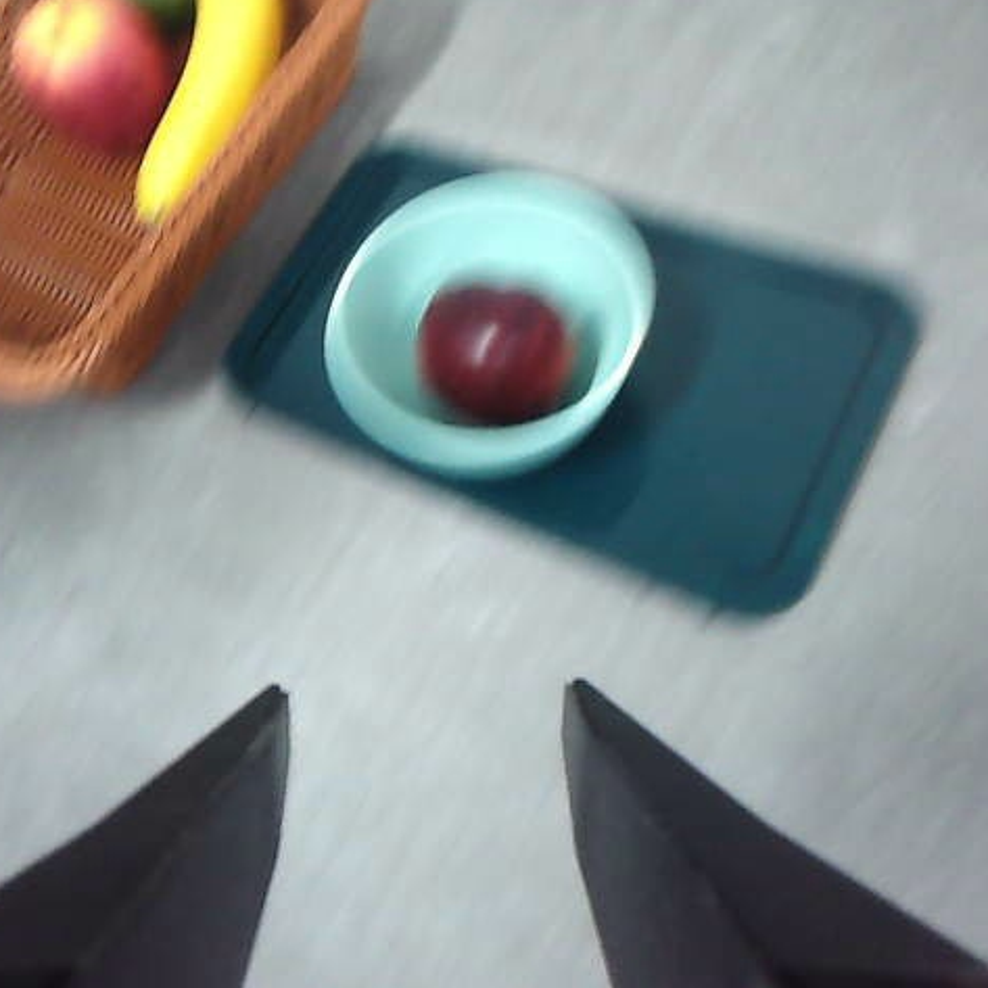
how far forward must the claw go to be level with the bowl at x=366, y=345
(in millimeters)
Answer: 273
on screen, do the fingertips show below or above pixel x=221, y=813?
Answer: above
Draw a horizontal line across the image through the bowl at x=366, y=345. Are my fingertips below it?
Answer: yes
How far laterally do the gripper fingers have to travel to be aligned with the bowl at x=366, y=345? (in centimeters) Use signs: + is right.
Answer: -2.3
